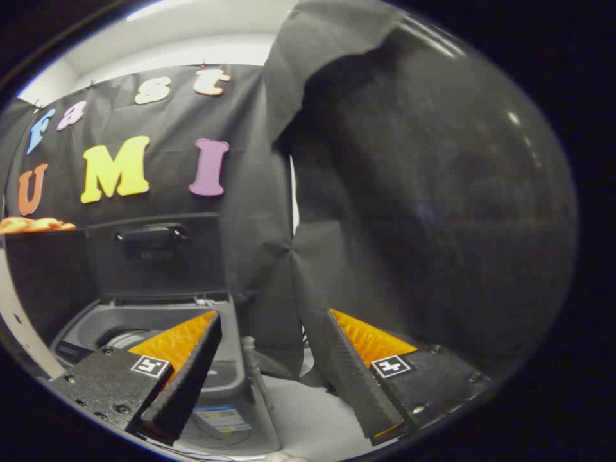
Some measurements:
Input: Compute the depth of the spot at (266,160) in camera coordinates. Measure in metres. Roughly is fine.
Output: Roughly 0.90 m from the viewpoint.
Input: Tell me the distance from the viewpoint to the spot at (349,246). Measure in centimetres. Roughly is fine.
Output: Roughly 62 cm.
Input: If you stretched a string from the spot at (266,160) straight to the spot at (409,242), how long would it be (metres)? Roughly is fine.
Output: I get 0.74 m.
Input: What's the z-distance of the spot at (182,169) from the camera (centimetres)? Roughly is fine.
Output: I'd say 76 cm.
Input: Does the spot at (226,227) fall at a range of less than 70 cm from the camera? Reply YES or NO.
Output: NO.
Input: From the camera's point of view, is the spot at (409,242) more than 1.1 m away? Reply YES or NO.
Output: NO.
